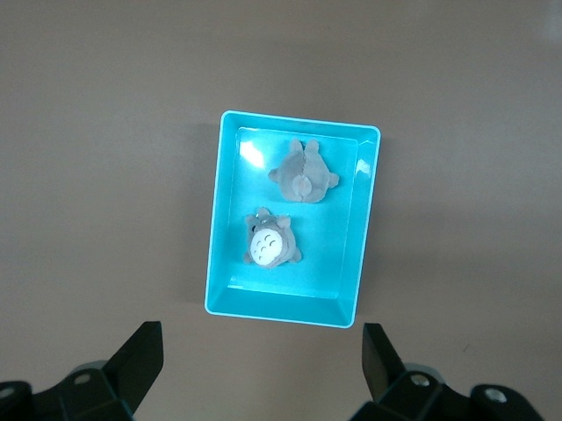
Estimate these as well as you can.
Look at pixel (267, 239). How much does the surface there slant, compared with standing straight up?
76 degrees
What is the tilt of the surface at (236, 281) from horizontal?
3 degrees
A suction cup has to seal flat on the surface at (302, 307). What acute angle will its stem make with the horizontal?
4 degrees
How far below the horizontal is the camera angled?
84 degrees
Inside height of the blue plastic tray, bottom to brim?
0.096 m
